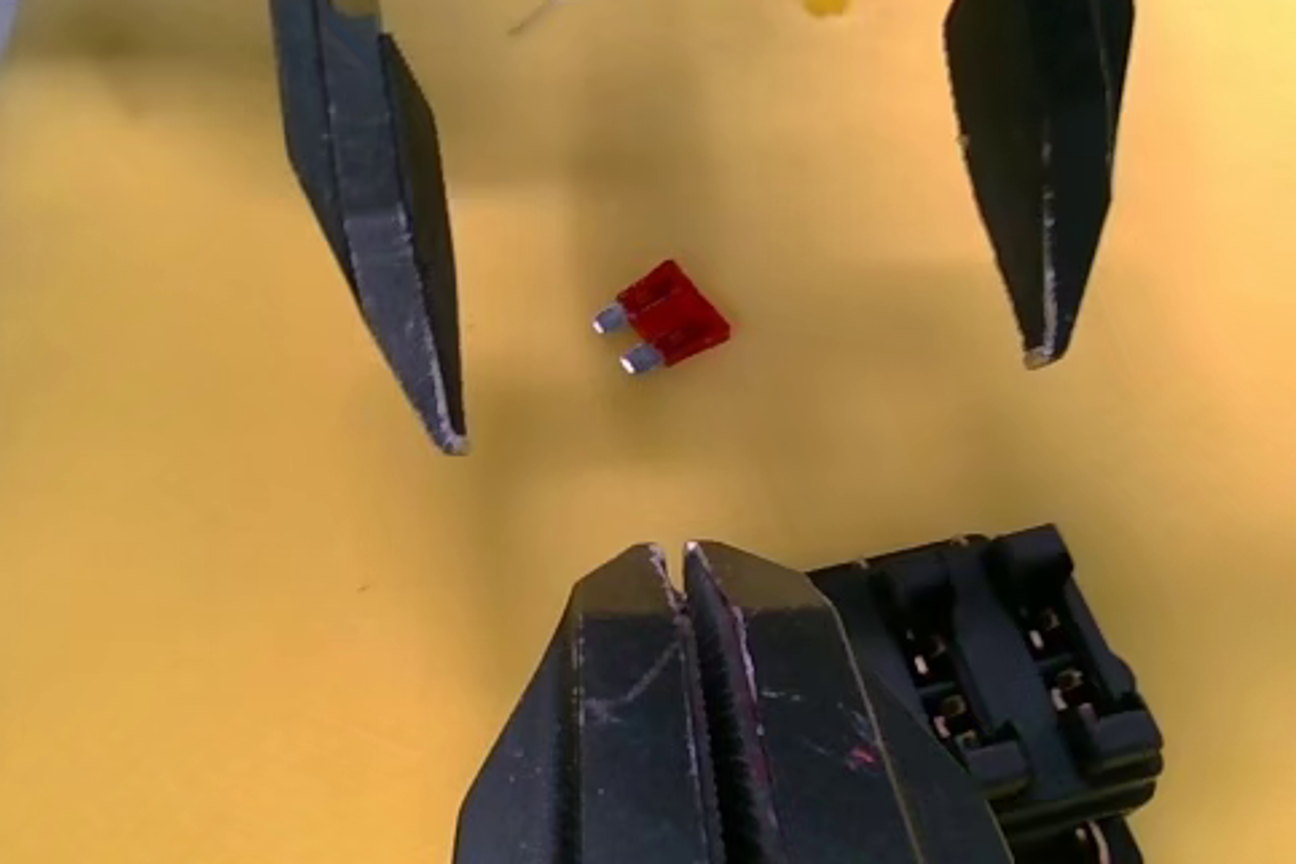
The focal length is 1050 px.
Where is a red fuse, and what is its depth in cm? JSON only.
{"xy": [666, 309], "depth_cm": 18.0}
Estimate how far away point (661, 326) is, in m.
0.179
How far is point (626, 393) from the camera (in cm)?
17.6
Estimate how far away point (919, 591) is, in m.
0.138
